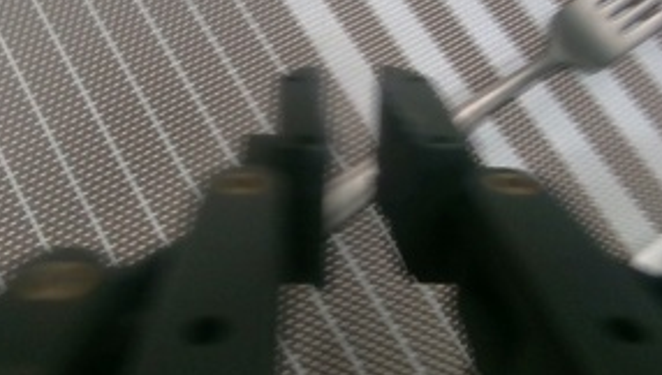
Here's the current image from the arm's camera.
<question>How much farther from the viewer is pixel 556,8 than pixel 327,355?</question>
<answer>36 mm</answer>
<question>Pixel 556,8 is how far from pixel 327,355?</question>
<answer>130 mm</answer>
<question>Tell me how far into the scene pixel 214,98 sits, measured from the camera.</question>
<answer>139 mm</answer>
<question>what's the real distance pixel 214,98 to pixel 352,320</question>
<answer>70 mm</answer>
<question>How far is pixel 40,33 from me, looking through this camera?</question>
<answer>136 mm</answer>
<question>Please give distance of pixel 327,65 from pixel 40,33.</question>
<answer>82 mm</answer>
